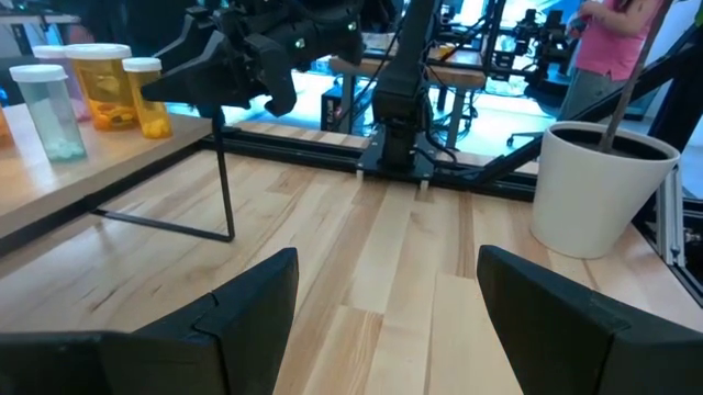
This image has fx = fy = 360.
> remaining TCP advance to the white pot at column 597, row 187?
25.4 centimetres
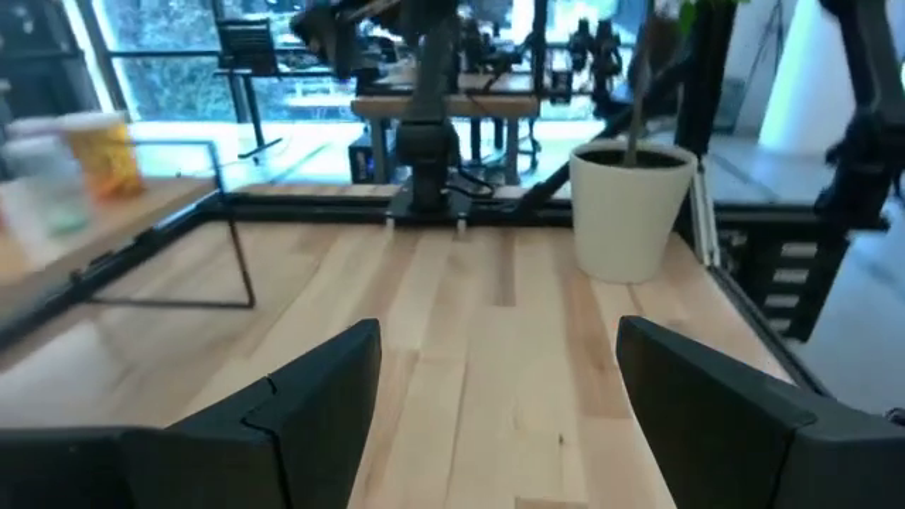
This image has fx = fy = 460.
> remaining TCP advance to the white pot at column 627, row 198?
37.1 centimetres
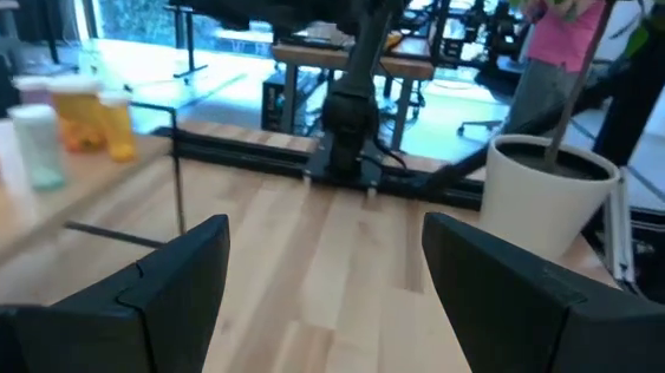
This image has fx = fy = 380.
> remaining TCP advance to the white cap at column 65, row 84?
24.6 centimetres
